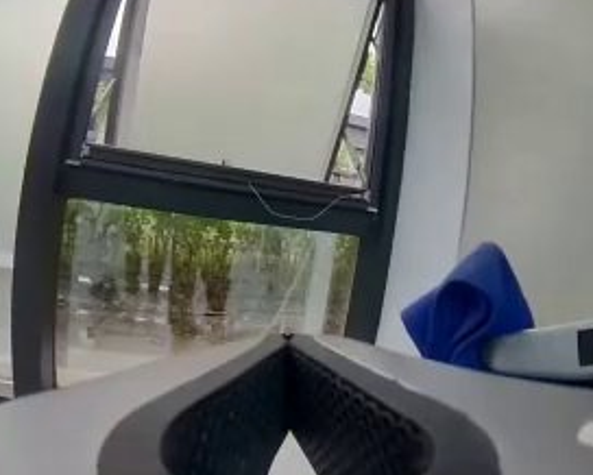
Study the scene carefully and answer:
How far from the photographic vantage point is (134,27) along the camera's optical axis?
2.650 ft

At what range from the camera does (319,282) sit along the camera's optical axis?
116.8 centimetres

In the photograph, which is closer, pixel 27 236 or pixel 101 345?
pixel 27 236

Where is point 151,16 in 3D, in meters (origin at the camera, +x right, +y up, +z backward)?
(-0.449, 0.665, -0.810)

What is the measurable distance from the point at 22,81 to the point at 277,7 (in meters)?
0.803

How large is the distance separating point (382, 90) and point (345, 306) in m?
0.707

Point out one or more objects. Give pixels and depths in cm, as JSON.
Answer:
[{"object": "cloth", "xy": [465, 308], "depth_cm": 20.2}]

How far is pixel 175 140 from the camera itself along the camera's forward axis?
3.157ft

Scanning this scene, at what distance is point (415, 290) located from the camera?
2.817 feet

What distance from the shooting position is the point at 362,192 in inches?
37.22

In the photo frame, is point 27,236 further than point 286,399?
Yes

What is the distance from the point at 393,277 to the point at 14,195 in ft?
3.445

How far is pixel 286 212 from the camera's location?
2.864 feet

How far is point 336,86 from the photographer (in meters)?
1.069

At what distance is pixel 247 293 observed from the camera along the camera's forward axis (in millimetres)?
1082

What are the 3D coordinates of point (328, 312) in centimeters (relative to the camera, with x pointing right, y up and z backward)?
(11.4, -27.6, -120.3)

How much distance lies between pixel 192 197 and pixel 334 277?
607mm
